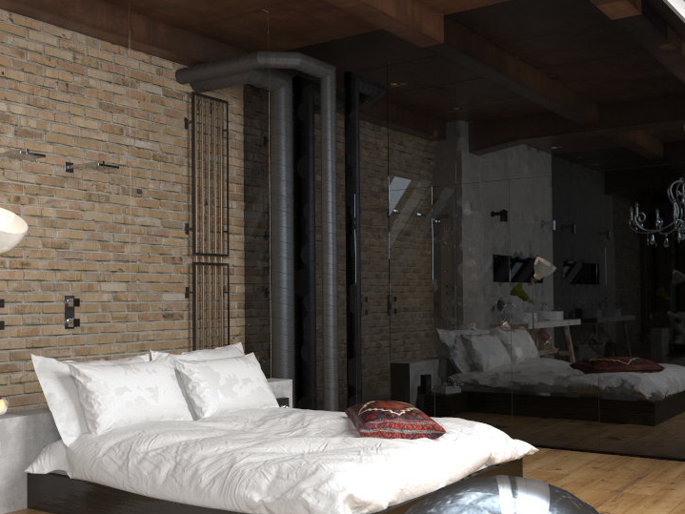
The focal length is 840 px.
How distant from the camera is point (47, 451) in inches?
174

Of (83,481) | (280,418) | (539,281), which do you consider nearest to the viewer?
(83,481)

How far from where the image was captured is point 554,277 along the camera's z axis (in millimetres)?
6213

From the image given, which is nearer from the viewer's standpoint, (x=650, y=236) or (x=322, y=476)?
(x=322, y=476)

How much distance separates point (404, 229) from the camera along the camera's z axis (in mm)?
6951

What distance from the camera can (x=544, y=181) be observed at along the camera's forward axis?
6284 millimetres

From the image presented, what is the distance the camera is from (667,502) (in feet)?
14.8

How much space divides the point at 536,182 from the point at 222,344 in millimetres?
2614

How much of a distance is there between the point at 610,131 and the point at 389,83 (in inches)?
75.9

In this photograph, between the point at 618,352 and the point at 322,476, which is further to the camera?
the point at 618,352

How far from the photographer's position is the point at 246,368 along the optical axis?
5.48 m

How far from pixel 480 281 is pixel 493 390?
839mm

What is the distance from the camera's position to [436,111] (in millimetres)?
6820

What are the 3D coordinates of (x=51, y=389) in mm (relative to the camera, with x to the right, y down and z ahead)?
(-1554, 709, 4499)

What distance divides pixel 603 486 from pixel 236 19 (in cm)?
415

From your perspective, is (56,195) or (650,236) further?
(650,236)

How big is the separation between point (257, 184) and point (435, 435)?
291cm

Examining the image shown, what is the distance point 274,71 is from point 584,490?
4.34 meters

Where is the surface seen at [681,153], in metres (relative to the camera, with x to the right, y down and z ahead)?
(2.30, -0.70, 5.74)

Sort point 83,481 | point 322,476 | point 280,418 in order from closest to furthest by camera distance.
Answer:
point 322,476 < point 83,481 < point 280,418

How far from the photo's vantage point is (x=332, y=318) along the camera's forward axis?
7062mm

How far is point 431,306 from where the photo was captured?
6.78 m

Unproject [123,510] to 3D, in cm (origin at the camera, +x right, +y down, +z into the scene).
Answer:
(-106, 123, 407)
